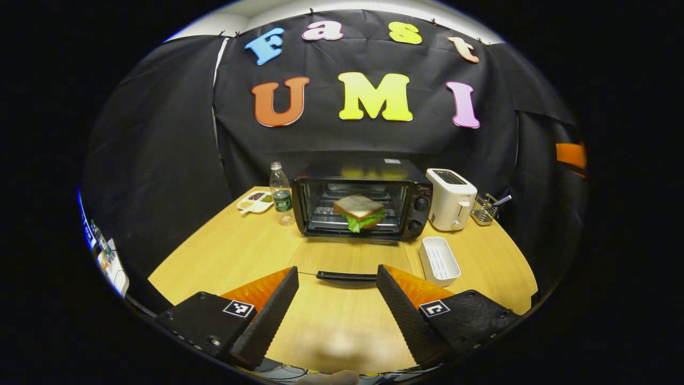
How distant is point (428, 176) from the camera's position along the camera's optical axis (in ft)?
1.714

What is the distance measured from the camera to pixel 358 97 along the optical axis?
669mm

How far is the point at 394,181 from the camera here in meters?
0.364

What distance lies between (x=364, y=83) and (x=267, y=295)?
882 mm

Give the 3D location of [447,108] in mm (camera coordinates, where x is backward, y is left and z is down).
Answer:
(-607, -518, -488)

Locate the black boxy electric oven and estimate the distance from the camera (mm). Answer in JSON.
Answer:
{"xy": [363, 199], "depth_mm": 500}

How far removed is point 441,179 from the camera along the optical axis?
1.501 ft

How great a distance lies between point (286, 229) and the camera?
50.6 cm

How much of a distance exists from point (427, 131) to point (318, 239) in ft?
2.364

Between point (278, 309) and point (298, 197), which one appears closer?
point (278, 309)

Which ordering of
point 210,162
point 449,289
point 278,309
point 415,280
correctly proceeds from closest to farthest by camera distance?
point 278,309 < point 415,280 < point 449,289 < point 210,162

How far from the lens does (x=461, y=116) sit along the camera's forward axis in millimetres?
601

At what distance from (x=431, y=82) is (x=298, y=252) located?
1001mm

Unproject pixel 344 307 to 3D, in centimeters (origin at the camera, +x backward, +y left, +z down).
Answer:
(-26.4, -0.8, 24.4)

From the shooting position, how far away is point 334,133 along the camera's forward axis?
0.751 metres

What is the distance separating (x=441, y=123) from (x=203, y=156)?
4.039ft

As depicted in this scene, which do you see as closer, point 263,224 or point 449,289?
point 449,289

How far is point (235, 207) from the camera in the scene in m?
0.624
